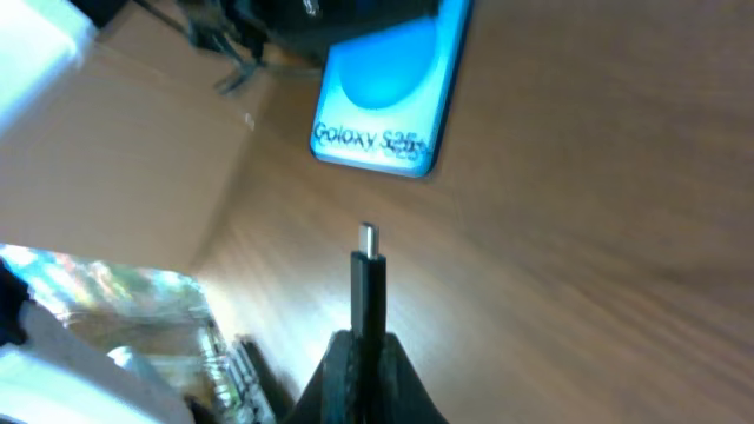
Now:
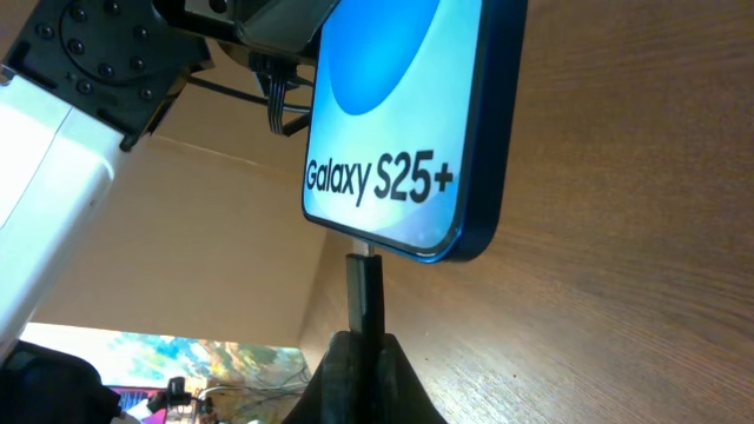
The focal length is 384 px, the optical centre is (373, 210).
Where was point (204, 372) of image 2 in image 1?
[59, 296]
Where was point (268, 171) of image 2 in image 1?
[177, 87]
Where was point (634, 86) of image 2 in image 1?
[531, 87]
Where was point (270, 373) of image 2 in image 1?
[142, 301]
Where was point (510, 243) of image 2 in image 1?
[414, 197]
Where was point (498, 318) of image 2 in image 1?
[395, 257]
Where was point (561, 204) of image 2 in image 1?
[460, 171]
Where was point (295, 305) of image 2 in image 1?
[190, 232]
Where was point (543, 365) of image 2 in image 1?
[424, 295]
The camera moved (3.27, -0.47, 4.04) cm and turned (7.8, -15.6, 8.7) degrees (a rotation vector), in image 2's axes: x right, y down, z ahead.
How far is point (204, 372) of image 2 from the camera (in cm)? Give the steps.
Same point in image 1: (59, 296)
Lens distortion: small
With the camera's turn undone = (59, 296) rotated by (-7.8, 15.6, -8.7) degrees = (213, 369)
Parallax in x = 213 - 204 = 9 px, too small to triangulate
Estimated depth ≈ 248.4 cm
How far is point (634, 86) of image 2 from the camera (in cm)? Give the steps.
Same point in image 1: (531, 87)
Lens distortion: small
With the camera's turn undone = (531, 87) rotated by (-7.8, 15.6, -8.7) degrees = (641, 95)
Parallax in y = 95 - 86 = 9 px, too small to triangulate
Estimated depth ≈ 30.1 cm
